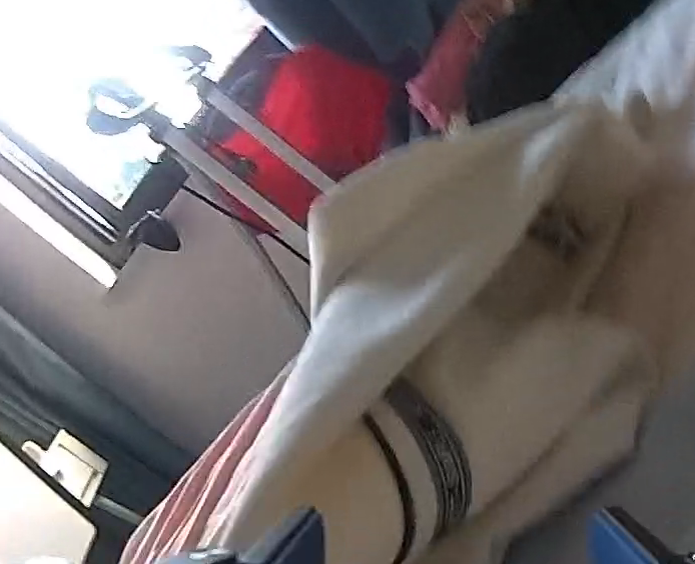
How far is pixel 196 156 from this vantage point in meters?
1.169

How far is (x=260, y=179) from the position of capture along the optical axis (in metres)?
1.384

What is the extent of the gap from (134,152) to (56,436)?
0.824 m

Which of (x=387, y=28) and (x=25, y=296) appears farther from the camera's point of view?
(x=25, y=296)

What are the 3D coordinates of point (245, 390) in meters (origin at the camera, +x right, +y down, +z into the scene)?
(-0.282, 0.292, 2.024)

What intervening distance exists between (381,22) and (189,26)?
1.686 feet

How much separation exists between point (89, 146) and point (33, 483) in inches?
35.15

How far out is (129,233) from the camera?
192.0 centimetres

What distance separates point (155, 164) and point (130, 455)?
2.699 ft

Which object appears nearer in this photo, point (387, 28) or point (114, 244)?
point (387, 28)

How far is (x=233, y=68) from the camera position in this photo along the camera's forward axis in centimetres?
171.6

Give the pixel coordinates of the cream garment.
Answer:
[443,367]

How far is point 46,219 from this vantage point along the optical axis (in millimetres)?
1938

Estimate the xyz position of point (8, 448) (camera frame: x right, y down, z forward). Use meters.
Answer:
(-0.794, 0.361, 1.569)

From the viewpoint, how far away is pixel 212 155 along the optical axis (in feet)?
3.893

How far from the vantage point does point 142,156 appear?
6.284ft

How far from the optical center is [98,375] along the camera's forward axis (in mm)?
2061
